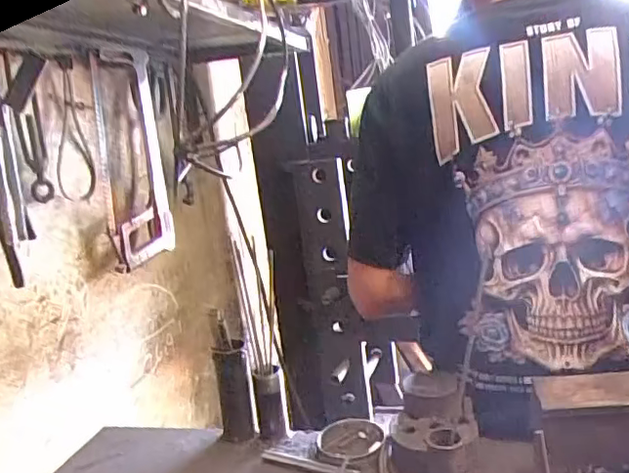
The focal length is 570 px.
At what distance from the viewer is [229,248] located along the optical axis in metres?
1.36

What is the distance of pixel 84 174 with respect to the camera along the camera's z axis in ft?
3.02

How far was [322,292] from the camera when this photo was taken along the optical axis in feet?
4.42

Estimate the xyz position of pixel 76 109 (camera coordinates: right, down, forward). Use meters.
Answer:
(-0.367, -0.195, 0.885)

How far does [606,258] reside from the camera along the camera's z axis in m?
0.66

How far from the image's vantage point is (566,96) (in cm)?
64.3

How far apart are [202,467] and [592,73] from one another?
66.9 cm

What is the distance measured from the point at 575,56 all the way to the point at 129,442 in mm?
759

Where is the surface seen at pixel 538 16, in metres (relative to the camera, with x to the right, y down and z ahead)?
(0.272, -0.268, 0.696)

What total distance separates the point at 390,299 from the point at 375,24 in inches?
34.22

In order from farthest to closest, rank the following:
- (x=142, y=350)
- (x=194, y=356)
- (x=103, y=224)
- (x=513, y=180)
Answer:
(x=194, y=356), (x=142, y=350), (x=103, y=224), (x=513, y=180)

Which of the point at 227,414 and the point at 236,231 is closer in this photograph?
the point at 227,414

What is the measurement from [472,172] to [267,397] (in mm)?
412

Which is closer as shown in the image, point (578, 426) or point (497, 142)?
point (578, 426)

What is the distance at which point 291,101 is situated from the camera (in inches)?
51.08

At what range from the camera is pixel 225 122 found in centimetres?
156.5

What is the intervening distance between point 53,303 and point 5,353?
0.341 ft

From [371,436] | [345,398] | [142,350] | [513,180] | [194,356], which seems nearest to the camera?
[513,180]

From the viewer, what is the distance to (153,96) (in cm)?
102.5

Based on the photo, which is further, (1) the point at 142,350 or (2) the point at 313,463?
(1) the point at 142,350

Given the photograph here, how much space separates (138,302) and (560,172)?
2.444 ft

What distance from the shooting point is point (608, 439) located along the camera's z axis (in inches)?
22.28

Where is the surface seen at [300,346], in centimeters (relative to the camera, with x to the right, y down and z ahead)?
(-3.4, 26.4, 137.6)
